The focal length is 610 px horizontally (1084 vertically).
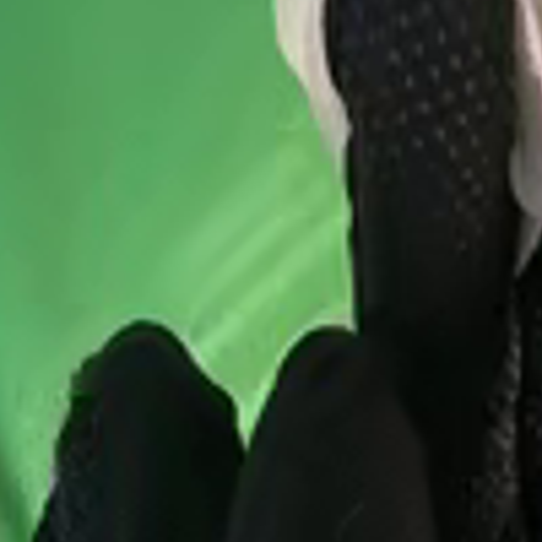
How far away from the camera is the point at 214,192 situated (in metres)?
1.194

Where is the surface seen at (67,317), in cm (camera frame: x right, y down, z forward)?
(-37.5, 5.3, 122.9)

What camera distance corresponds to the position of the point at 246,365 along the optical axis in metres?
1.248

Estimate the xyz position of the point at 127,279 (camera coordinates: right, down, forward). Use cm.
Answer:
(-26.4, 1.2, 122.1)

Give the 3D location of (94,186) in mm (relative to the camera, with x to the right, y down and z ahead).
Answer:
(-313, -82, 1195)

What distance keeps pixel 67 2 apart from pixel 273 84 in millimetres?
356

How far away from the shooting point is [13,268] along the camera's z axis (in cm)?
121.3

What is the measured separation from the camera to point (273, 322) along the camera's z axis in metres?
1.234

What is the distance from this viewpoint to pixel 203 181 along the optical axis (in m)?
1.191

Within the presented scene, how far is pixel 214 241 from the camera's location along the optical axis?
3.966 feet

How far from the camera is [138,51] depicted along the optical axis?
115.4cm

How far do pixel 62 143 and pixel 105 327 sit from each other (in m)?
0.203

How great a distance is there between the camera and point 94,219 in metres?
1.204

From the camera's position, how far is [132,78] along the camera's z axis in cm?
116.2
